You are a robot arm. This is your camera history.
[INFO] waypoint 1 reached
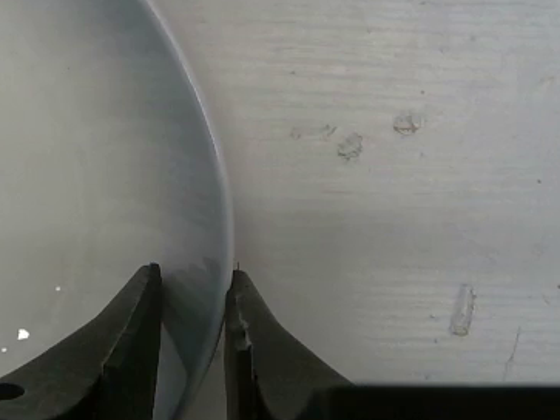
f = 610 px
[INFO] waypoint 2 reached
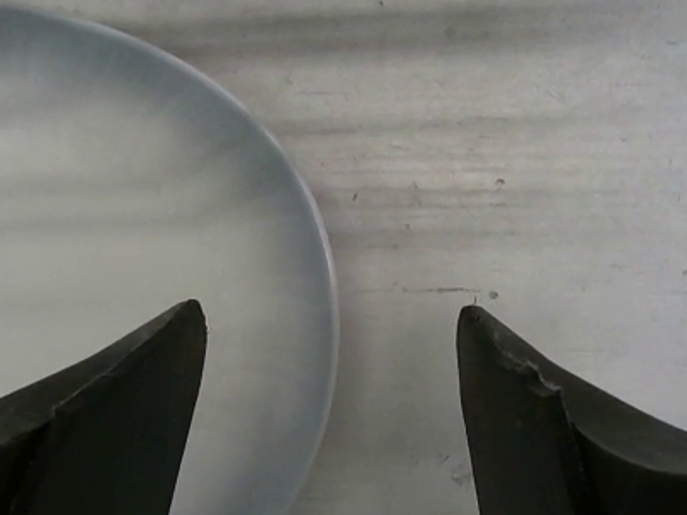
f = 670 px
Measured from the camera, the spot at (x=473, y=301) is 20.2 cm away.
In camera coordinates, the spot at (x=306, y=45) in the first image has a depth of 16.2 cm.
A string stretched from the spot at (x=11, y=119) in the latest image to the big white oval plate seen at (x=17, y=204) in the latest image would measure 2.8 cm.
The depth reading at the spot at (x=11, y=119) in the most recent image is 22.2 cm.
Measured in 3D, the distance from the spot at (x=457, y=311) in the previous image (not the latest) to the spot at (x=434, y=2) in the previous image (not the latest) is 8.0 cm.
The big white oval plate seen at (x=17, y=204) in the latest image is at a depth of 22.4 cm.
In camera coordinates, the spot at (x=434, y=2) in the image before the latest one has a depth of 16.0 cm.
